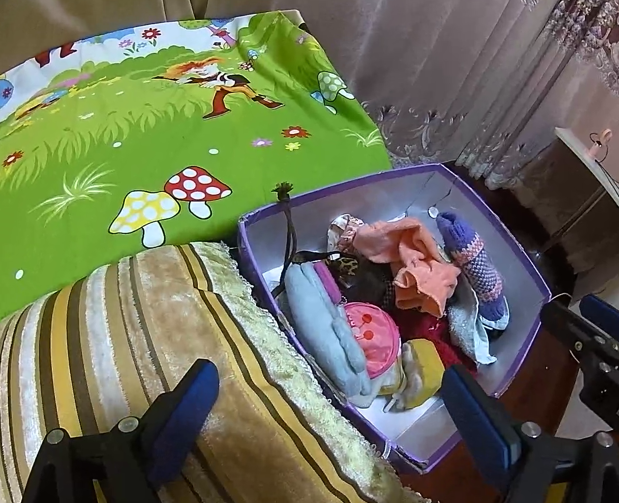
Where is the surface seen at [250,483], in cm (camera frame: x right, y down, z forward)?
(-2.1, 7.5, 7.5)

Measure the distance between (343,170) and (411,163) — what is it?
3.191 feet

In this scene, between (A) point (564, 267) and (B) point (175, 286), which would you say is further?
(A) point (564, 267)

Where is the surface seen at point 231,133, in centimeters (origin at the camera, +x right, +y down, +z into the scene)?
(-9.0, -13.6, 31.8)

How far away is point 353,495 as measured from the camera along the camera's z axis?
79 millimetres

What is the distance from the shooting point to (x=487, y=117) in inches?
50.85

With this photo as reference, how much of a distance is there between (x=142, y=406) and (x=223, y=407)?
31mm

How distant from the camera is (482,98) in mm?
1102

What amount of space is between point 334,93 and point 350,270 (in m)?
0.267

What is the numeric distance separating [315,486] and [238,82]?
49.8cm

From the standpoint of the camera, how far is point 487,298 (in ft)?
0.858

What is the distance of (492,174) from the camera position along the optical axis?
1.461 metres

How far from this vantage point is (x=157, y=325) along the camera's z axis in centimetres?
11.6

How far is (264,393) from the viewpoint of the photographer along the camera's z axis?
10.8 centimetres

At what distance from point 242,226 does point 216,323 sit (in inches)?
4.35

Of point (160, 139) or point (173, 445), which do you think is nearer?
point (173, 445)

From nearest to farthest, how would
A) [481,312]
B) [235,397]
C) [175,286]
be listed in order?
[235,397]
[175,286]
[481,312]

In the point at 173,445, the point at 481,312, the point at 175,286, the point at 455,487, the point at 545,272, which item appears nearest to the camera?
the point at 173,445

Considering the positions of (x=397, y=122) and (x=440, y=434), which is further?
(x=397, y=122)

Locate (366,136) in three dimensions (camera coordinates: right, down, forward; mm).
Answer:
(74, -156, 375)

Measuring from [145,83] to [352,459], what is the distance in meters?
0.539

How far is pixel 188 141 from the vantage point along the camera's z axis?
29.5cm

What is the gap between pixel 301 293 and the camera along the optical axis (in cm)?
21.3
